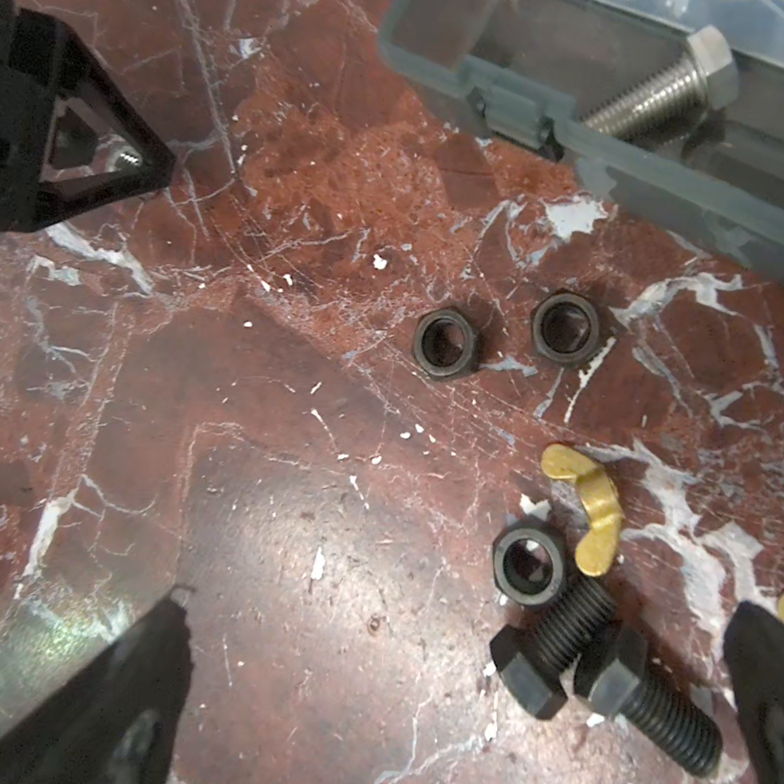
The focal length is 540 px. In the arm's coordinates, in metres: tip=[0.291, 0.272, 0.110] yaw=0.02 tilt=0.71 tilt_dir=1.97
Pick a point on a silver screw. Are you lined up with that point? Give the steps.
Silver screw: pixel (658, 86)
Spot straight below the gripper: (526, 533)
Gap right in the image ≈ 0.050 m
Gap up in the image ≈ 0.135 m
Image right, in the arm's axes = (cos(yaw), sin(yaw)) = (cos(0.02), sin(0.02)) = (1.000, 0.020)
Image up, in the arm's axes = (-sin(yaw), cos(yaw)) = (-0.020, 1.000)
Move = gap right * image right + gap up * image up = 0.050 * (1.000, 0.020) + 0.135 * (-0.020, 1.000) = (0.047, 0.136) m
Target = tip + move = (0.291, 0.272) + (0.047, 0.136) = (0.338, 0.408) m
Length of the move = sqrt(0.047^2 + 0.136^2) = 0.144 m
Lined up (within 0.02 m)? 0.144 >= 0.02, so no
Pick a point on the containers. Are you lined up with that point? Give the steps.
Containers: pixel (774, 2)
Spot straight below the gripper: (526, 533)
Gap right in the image ≈ 0.082 m
Gap up in the image ≈ 0.146 m
Image right, in the arm's axes = (cos(yaw), sin(yaw)) = (cos(0.02), sin(0.02)) = (1.000, 0.020)
Image up, in the arm's axes = (-sin(yaw), cos(yaw)) = (-0.020, 1.000)
Move = gap right * image right + gap up * image up = 0.082 * (1.000, 0.020) + 0.146 * (-0.020, 1.000) = (0.079, 0.148) m
Target = tip + move = (0.291, 0.272) + (0.079, 0.148) = (0.370, 0.420) m
Length of the move = sqrt(0.079^2 + 0.148^2) = 0.168 m
Lined up (within 0.02 m)? 0.168 >= 0.02, so no
